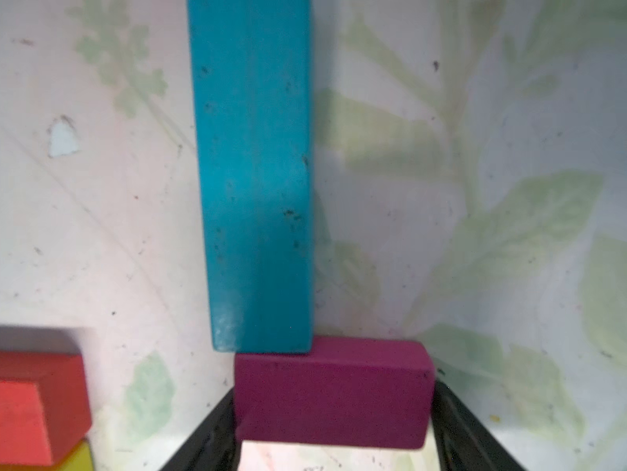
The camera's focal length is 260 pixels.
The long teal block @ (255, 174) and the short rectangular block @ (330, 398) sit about 6.3 centimeters from each other.
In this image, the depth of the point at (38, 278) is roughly 9.5 centimeters.
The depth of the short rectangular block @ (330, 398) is 7.7 centimeters.
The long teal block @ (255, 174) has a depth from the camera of 7.0 centimeters.
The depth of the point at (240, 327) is 7.7 centimeters.
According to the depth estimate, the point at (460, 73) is 7.5 centimeters from the camera.
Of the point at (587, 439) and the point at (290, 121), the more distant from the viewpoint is the point at (587, 439).
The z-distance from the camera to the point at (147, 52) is 8.1 centimeters.
